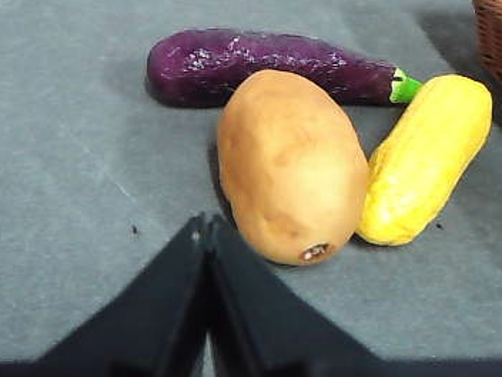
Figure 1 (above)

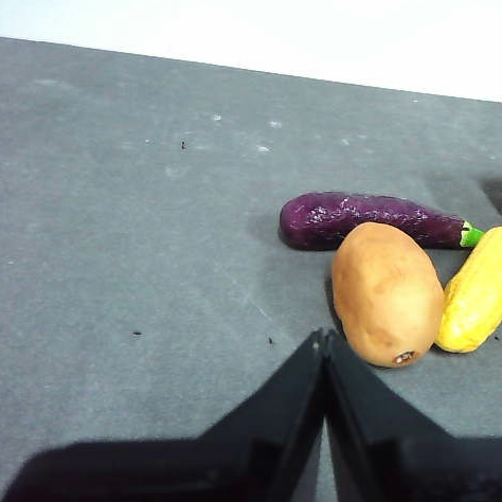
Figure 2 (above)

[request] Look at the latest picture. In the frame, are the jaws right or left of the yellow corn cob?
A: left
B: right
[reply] A
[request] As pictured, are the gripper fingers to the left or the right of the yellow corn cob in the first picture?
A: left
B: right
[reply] A
